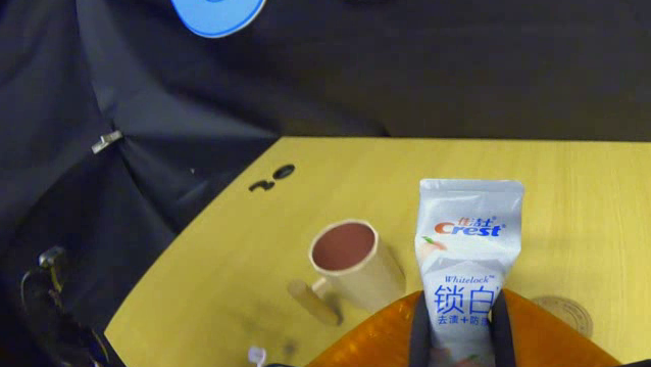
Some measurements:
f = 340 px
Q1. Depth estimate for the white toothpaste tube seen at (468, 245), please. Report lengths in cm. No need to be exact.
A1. About 12 centimetres

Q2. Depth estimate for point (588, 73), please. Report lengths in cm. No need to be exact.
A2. About 31 centimetres

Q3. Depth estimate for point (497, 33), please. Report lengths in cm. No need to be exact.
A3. About 34 centimetres

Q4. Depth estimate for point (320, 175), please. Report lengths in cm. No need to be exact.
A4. About 67 centimetres

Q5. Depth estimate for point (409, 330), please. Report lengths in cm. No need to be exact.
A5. About 11 centimetres

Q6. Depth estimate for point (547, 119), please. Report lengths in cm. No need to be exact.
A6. About 41 centimetres

